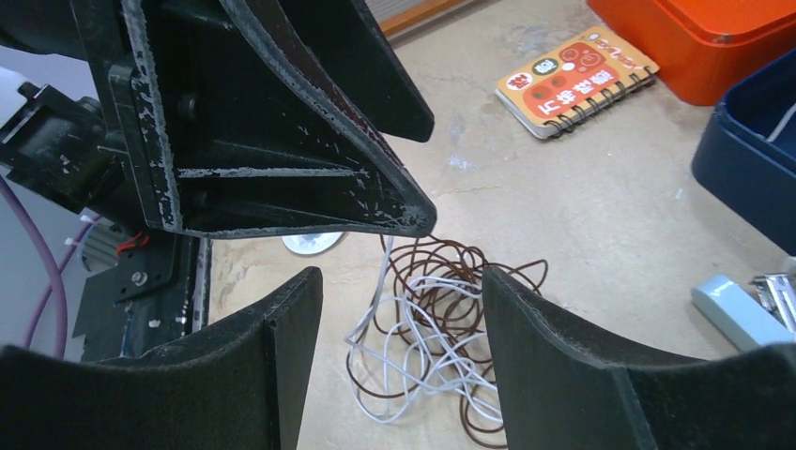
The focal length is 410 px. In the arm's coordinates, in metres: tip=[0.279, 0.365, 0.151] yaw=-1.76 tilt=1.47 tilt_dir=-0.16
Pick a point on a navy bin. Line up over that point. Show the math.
Navy bin: at (742, 164)
Going straight down, the gripper lands at: (473, 365)
Offset right in the image ≈ 0.171 m
Offset up in the image ≈ 0.087 m
Image right, in the arm's axes = (cos(yaw), sin(yaw)) = (cos(-1.76), sin(-1.76)) = (-0.188, -0.982)
Image up, in the arm's axes = (-sin(yaw), cos(yaw)) = (0.982, -0.188)
Move = offset right * image right + offset up * image up = 0.171 * (-0.188, -0.982) + 0.087 * (0.982, -0.188) = (0.053, -0.184) m
New position = tip + move = (0.279, 0.365) + (0.053, -0.184) = (0.332, 0.181) m
Length of the move = sqrt(0.053^2 + (-0.184)^2) = 0.191 m
Lined up before moving (within 0.02 m)? 0.191 >= 0.02, so no
